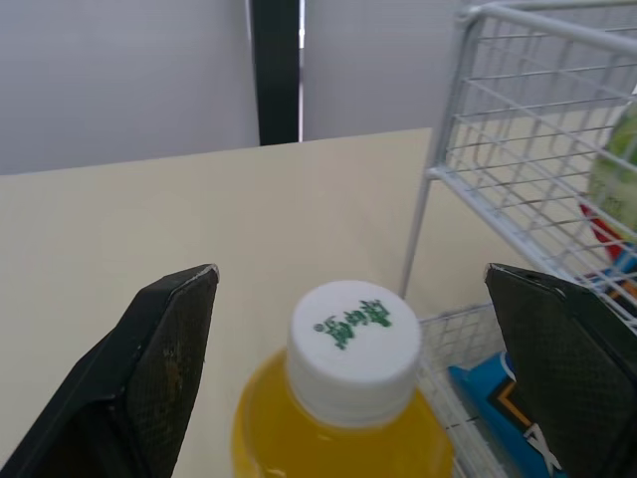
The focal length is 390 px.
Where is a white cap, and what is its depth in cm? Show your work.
Location: (354, 339)
Endpoints: (342, 427), (363, 282)
Span in pixels = sqrt((363 - 342)**2 + (427 - 282)**2) = 147 px
Actual span ~ 3.2 cm
Depth = focal length * actual span / span in pixels = 390 * 3.2 / 147 = 8.5 cm
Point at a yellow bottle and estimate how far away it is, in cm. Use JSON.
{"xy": [334, 408], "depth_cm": 8.1}
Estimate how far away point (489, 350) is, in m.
0.25
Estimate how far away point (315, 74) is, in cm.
61.8
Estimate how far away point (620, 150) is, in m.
0.12
